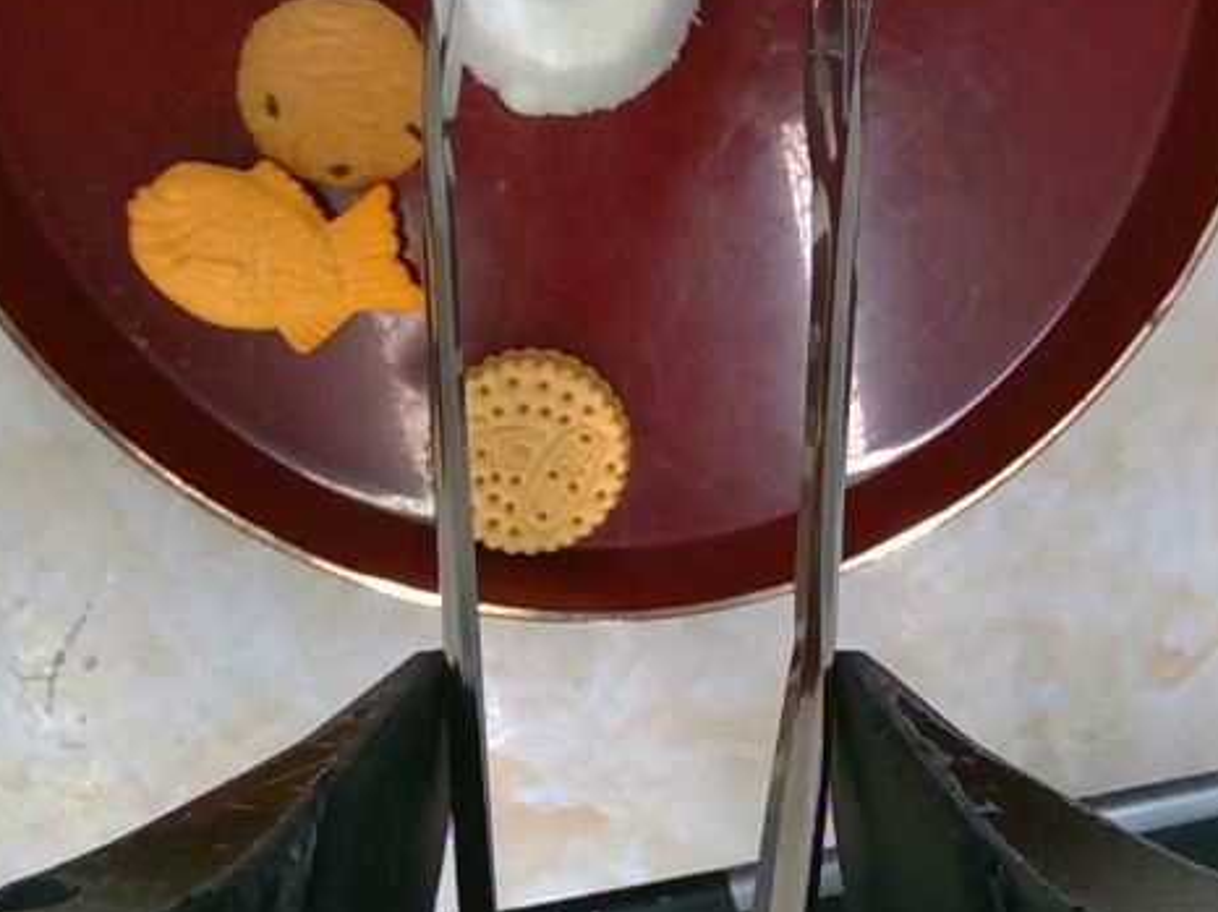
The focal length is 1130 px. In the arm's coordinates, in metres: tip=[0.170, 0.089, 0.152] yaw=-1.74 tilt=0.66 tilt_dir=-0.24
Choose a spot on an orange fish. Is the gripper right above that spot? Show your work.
Orange fish: at (267, 267)
Going straight down, the gripper lands at: (623, 495)
Offset right in the image ≈ -0.077 m
Offset up in the image ≈ 0.053 m
Image right, in the arm's axes = (cos(yaw), sin(yaw)) = (cos(-1.74), sin(-1.74)) = (-0.168, -0.986)
Image up, in the arm's axes = (-sin(yaw), cos(yaw)) = (0.986, -0.168)
Move = offset right · image right + offset up · image up = -0.077 · (-0.168, -0.986) + 0.053 · (0.986, -0.168) = (0.065, 0.067) m
New position = tip + move = (0.170, 0.089) + (0.065, 0.067) = (0.235, 0.156) m
Length of the move = √(0.065² + 0.067²) = 0.093 m
Lined up (within 0.02 m)? 0.093 ≥ 0.02, so no
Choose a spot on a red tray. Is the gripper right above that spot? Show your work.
Red tray: at (50, 1)
Going straight down, the gripper lands at: (623, 495)
Offset right in the image ≈ -0.123 m
Offset up in the image ≈ 0.109 m
Image right, in the arm's axes = (cos(yaw), sin(yaw)) = (cos(-1.74), sin(-1.74)) = (-0.168, -0.986)
Image up, in the arm's axes = (-sin(yaw), cos(yaw)) = (0.986, -0.168)
Move = offset right · image right + offset up · image up = -0.123 · (-0.168, -0.986) + 0.109 · (0.986, -0.168) = (0.128, 0.103) m
New position = tip + move = (0.170, 0.089) + (0.128, 0.103) = (0.298, 0.192) m
Length of the move = √(0.128² + 0.103²) = 0.164 m
Lined up (within 0.02 m)? 0.164 ≥ 0.02, so no
